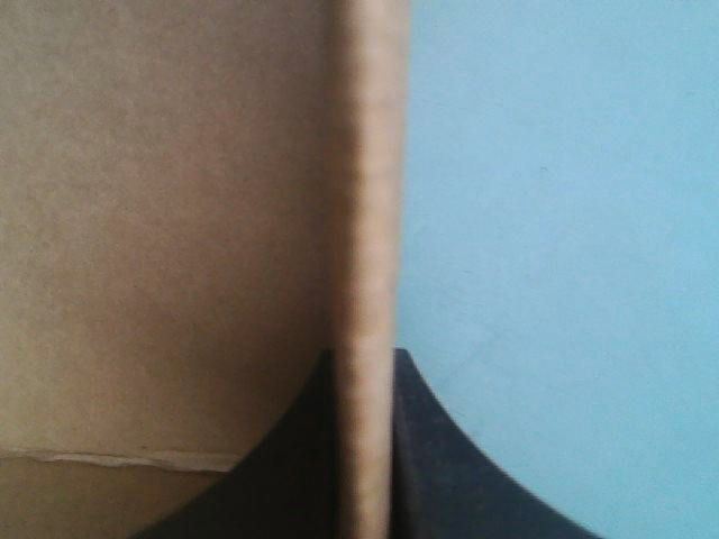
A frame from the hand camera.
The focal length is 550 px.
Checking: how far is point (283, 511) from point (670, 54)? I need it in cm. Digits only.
32.0
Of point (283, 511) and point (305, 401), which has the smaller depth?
point (283, 511)
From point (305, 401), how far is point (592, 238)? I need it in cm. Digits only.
24.2
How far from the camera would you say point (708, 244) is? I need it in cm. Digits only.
29.9
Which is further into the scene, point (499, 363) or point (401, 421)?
point (499, 363)
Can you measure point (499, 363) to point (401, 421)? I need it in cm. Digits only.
21.5
